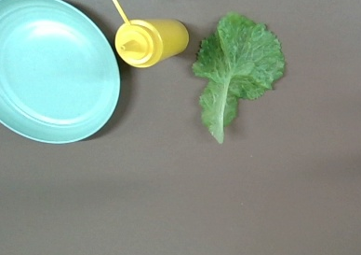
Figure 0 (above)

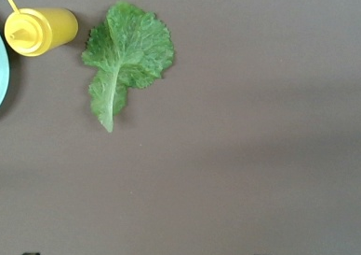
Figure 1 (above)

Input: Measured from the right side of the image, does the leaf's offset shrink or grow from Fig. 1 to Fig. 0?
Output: shrink
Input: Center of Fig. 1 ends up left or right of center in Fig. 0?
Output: right
